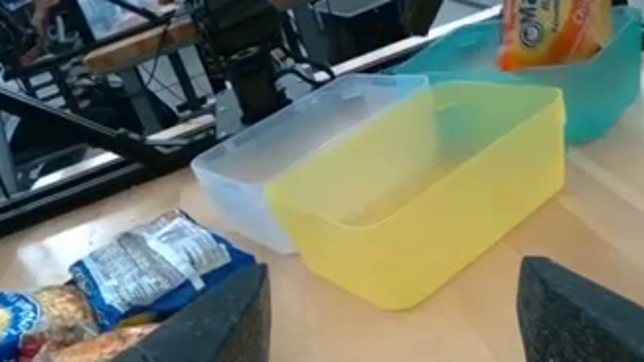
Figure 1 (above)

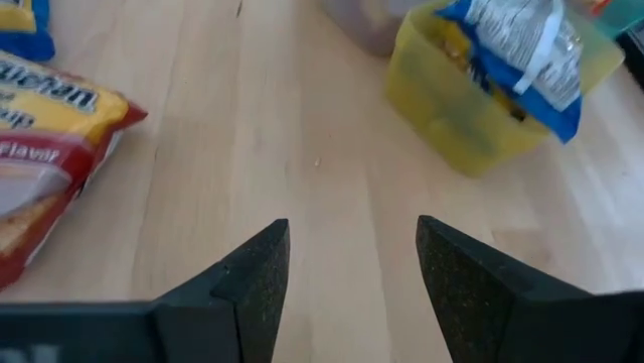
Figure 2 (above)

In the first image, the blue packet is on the left.
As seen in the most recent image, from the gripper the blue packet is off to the right.
